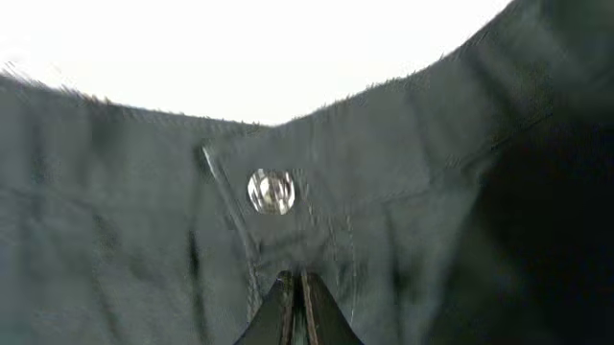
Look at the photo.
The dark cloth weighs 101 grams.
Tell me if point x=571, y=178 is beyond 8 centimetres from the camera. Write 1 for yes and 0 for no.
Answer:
1
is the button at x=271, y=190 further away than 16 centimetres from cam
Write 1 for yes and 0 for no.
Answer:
0
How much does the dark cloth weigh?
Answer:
101 grams.
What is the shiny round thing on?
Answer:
On the dark grey fabric.
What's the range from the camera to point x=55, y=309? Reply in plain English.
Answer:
The camera sees point x=55, y=309 at a depth of 11.7 centimetres.
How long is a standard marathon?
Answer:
A standard marathon is about 42.2 kilometres long.
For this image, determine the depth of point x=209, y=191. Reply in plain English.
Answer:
From the lens, point x=209, y=191 is about 11.7 centimetres away.
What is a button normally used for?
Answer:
A button is normally used to fasten clothing closed.
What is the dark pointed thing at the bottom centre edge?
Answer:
It looks like the tip of the gripper.
